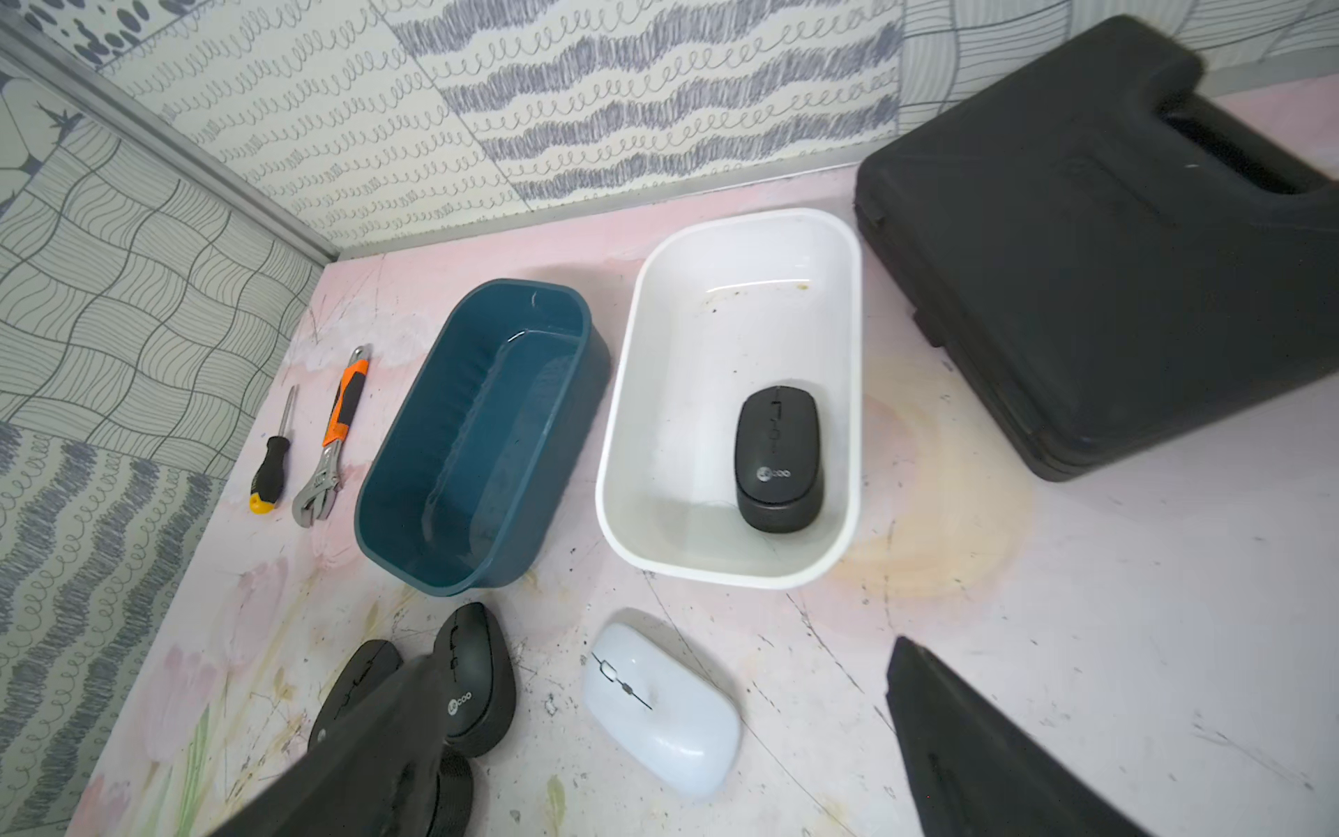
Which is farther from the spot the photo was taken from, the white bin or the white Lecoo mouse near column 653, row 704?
white bin

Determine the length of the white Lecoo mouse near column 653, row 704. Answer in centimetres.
10.6

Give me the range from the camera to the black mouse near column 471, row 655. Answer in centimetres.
34.2

